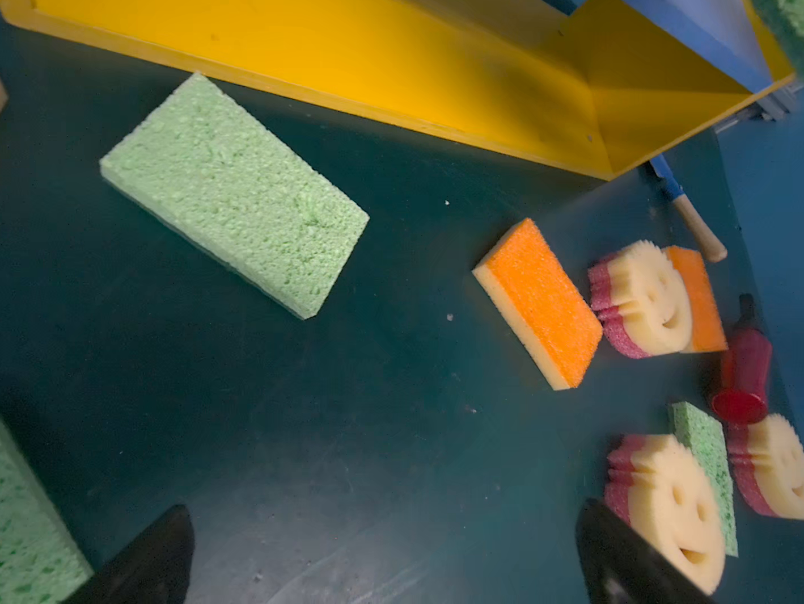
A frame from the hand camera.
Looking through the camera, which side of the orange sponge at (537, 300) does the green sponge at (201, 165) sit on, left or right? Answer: Left.
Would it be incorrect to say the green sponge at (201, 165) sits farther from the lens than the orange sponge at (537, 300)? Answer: Yes.
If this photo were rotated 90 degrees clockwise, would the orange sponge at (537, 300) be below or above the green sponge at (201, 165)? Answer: Below.
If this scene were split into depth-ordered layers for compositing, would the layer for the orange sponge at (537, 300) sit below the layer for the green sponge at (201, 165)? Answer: Yes.
